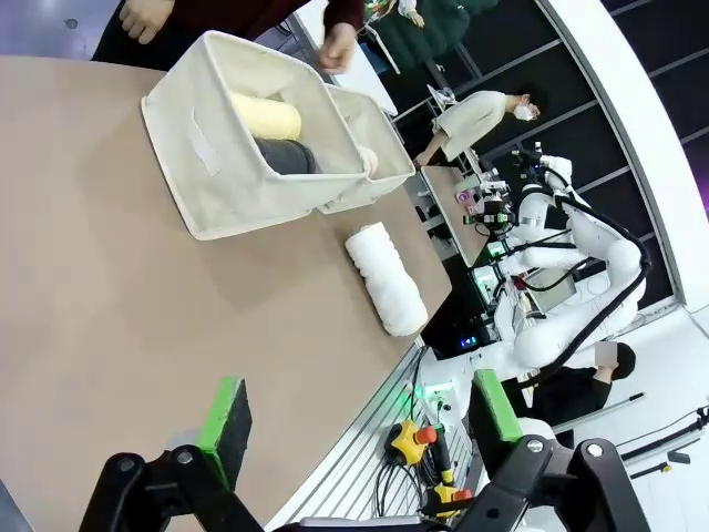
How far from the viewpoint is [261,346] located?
479 mm

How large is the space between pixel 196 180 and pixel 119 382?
0.24 meters

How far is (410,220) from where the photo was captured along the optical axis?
1.15 m

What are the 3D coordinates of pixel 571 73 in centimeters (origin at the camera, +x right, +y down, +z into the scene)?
(252.3, -229.6, 377.2)

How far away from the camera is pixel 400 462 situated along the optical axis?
836 mm

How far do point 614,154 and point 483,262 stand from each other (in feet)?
9.46

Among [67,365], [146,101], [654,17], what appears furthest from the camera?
[654,17]

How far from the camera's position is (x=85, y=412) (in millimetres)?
270

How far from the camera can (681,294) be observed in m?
3.56

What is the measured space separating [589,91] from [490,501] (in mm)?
5022

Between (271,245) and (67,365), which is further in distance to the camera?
(271,245)

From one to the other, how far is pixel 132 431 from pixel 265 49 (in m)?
0.51

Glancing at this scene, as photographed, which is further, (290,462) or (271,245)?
(271,245)

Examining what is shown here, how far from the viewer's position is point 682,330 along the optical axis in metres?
3.19

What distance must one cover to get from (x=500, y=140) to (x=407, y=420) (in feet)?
13.98

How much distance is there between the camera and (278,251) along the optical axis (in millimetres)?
583

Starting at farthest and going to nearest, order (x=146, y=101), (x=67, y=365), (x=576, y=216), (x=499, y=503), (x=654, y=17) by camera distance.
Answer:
(x=654, y=17) → (x=576, y=216) → (x=146, y=101) → (x=67, y=365) → (x=499, y=503)

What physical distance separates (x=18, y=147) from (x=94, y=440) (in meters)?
0.29

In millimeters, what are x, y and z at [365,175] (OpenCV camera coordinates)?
(19, -150, 613)

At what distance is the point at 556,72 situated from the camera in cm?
384.7

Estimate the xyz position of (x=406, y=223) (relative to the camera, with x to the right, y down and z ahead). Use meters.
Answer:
(0.147, -0.136, 1.099)

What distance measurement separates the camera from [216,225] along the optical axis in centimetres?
45.4

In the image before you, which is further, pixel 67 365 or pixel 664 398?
pixel 664 398
